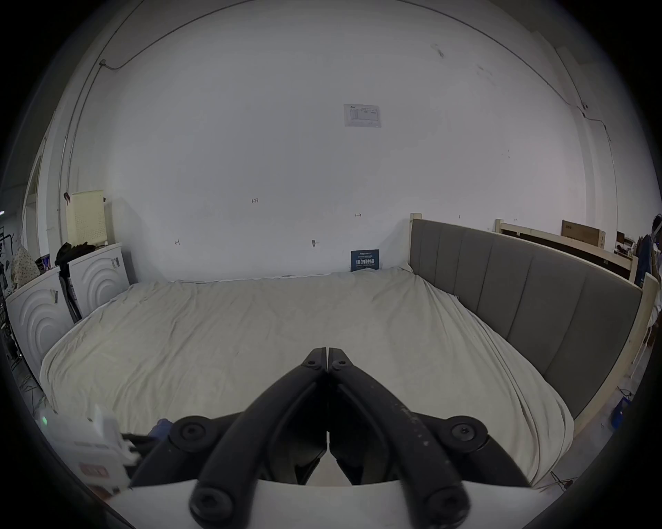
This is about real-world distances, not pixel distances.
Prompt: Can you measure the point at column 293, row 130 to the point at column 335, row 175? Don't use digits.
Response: three hundred eighty-four millimetres

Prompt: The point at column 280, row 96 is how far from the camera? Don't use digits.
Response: eight hundred eighty-three millimetres

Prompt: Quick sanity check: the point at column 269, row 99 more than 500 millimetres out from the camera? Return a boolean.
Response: true

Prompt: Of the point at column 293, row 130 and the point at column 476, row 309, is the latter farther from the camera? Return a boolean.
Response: false

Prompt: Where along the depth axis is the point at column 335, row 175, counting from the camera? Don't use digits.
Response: one thousand sixty-one millimetres

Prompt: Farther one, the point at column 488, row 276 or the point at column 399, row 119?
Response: the point at column 399, row 119

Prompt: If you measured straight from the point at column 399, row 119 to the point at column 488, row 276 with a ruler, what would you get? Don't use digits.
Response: one thousand seventy-six millimetres

